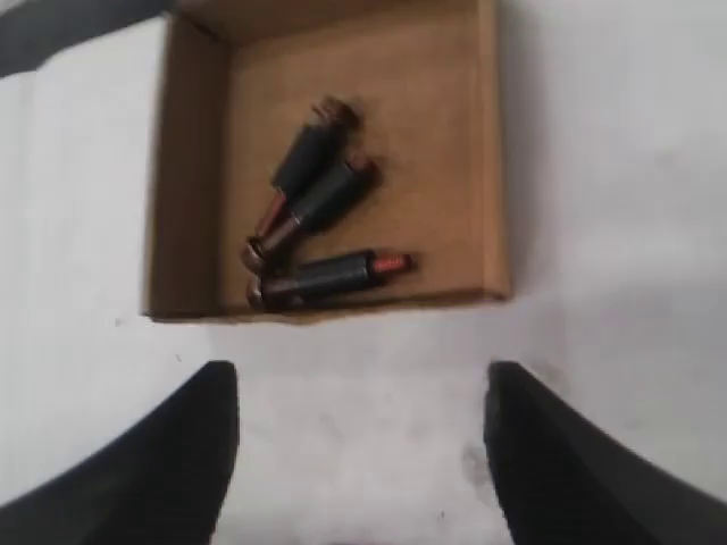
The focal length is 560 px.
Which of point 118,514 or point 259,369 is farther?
point 259,369

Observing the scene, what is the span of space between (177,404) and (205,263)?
18.2 centimetres

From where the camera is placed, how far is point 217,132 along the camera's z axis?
0.955 feet

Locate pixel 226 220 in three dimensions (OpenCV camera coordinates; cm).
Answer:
(-7.0, -1.4, 28.6)

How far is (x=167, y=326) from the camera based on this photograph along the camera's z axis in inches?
11.39

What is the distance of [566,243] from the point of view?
0.718ft

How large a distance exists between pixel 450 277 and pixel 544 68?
9.8 centimetres

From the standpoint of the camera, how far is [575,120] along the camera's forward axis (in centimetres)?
22.9

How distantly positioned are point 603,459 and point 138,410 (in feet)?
0.851

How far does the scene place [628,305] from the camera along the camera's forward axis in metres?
0.205

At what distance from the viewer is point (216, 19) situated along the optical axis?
278 millimetres

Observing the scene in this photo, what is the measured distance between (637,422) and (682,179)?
90mm

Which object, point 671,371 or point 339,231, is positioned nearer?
point 671,371

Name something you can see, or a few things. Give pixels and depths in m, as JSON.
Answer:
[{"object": "open brown cardboard box", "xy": [437, 135], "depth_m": 0.251}]

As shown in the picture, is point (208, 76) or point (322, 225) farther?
point (208, 76)

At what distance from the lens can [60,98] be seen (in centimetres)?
36.4

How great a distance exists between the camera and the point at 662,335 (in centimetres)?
19.8

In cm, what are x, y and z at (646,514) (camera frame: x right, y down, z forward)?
(3.3, 3.1, 6.6)
